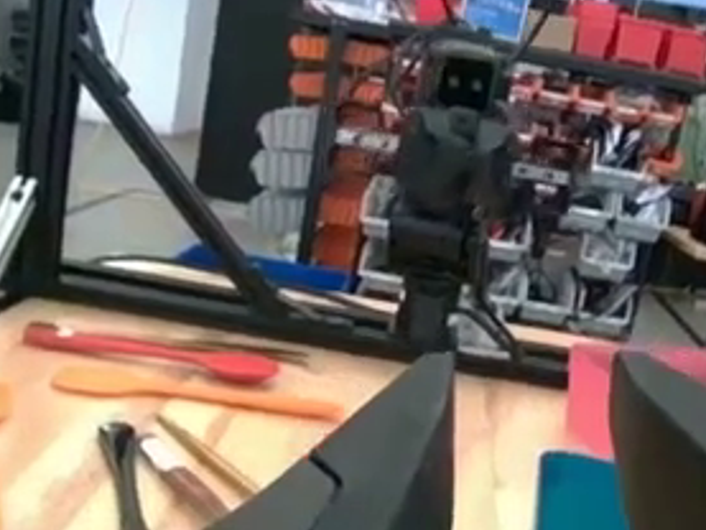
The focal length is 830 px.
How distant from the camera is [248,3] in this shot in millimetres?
4250

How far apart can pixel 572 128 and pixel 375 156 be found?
0.659 metres

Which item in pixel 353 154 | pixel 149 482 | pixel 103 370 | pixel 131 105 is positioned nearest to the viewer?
pixel 149 482

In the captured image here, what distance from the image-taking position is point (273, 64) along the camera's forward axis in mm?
4234

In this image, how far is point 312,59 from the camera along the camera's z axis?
268.0 centimetres

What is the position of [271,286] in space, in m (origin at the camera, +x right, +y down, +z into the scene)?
(-0.072, 0.019, 0.769)

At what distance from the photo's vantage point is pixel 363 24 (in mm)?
2558

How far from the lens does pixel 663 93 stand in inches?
87.91

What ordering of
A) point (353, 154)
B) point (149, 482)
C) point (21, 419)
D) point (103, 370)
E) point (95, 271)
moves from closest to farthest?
point (149, 482)
point (21, 419)
point (103, 370)
point (95, 271)
point (353, 154)

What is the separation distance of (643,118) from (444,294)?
166.3 cm

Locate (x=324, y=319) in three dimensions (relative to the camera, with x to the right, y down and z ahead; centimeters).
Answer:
(-2.3, 5.0, 76.8)

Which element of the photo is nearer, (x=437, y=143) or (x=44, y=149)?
(x=437, y=143)

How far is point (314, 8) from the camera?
2625 millimetres

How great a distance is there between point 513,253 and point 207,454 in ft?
6.252

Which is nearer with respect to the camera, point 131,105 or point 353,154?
point 131,105

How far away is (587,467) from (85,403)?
0.344 metres

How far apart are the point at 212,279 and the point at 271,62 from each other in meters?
3.548

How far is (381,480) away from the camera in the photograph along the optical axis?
70 millimetres

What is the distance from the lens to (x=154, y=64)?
478.1cm

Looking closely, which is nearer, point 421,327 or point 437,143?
point 437,143

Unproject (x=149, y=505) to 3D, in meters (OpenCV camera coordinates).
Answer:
(-0.112, 0.135, 0.481)

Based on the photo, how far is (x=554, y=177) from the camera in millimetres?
2236

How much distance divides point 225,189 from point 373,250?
2014mm
